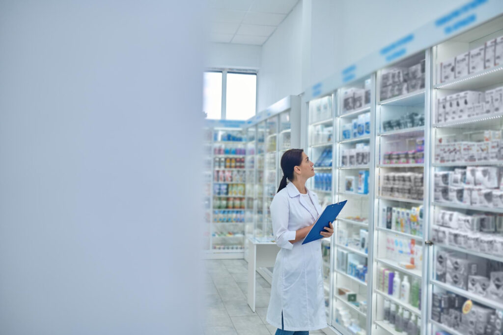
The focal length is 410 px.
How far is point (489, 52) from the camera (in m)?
2.619
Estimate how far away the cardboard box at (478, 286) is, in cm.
274.0
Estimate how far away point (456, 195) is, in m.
2.912
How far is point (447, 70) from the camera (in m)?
2.977
